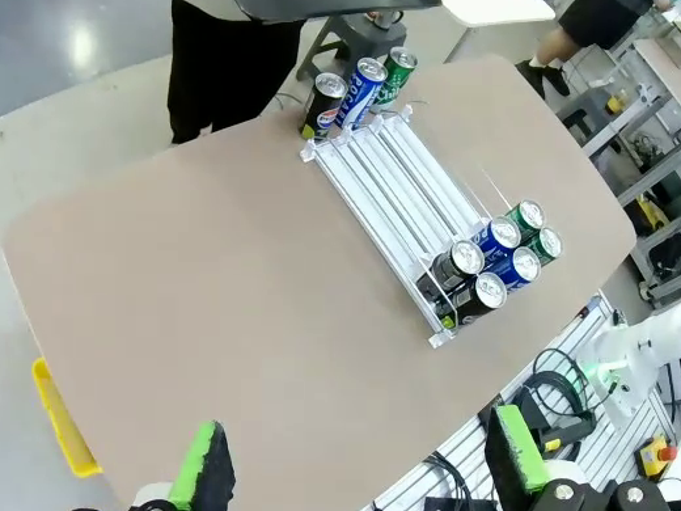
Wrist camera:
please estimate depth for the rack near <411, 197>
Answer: 2.6 feet
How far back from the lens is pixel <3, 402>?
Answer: 3.7 feet
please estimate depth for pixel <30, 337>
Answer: 4.1 feet
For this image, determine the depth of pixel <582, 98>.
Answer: 7.7 feet
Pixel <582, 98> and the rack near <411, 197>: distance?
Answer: 7.0 feet
